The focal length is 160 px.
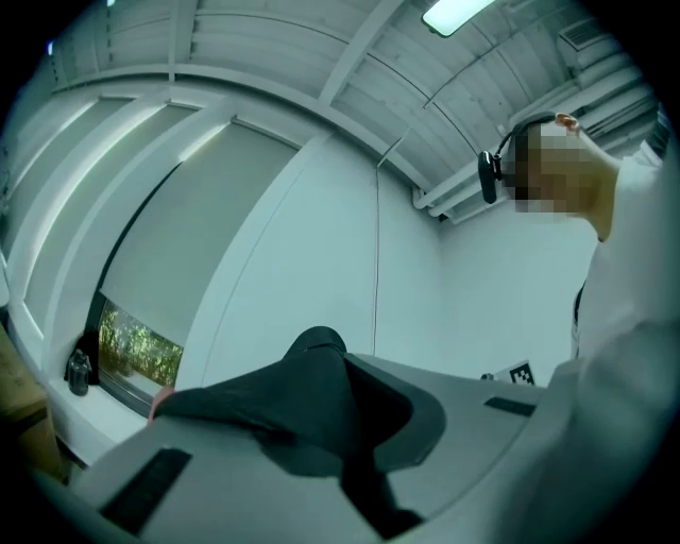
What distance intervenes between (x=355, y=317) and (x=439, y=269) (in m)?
1.001

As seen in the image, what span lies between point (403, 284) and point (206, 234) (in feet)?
4.015

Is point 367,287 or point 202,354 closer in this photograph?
point 202,354

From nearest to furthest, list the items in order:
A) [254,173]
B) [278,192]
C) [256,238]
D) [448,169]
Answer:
[256,238] → [278,192] → [254,173] → [448,169]

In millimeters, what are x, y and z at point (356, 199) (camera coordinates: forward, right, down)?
(1027, 124, -511)

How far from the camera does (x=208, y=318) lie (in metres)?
0.489

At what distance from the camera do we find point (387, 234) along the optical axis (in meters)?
1.069

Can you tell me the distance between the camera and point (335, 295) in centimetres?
76.8

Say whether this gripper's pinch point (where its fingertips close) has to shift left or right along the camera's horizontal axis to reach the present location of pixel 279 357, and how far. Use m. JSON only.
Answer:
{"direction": "left", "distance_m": 0.244}

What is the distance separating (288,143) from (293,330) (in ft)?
4.819

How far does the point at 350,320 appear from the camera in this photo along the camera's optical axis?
0.767m

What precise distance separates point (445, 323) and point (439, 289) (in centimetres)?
29.1

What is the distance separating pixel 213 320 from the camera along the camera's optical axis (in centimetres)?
49.5

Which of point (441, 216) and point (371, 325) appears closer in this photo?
point (371, 325)

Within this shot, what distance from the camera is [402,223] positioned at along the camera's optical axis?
1.199m

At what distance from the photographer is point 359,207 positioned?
1.015m

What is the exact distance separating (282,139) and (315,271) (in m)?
1.253

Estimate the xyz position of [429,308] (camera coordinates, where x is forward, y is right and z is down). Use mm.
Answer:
(1083, 680, 258)

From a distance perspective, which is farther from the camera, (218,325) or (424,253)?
(424,253)

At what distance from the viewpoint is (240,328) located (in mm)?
548

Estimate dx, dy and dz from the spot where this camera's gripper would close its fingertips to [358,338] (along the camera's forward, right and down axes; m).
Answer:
(0.650, 0.093, 0.267)

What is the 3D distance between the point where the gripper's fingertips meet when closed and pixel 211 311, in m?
0.626

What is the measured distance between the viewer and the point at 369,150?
1.315 metres

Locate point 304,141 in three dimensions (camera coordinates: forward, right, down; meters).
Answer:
(1.125, -0.290, -1.134)

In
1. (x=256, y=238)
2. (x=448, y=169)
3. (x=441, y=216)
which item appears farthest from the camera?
(x=441, y=216)

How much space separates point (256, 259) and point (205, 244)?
385 millimetres

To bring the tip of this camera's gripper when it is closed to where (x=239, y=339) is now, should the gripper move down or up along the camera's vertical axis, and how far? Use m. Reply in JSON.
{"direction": "down", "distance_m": 0.199}
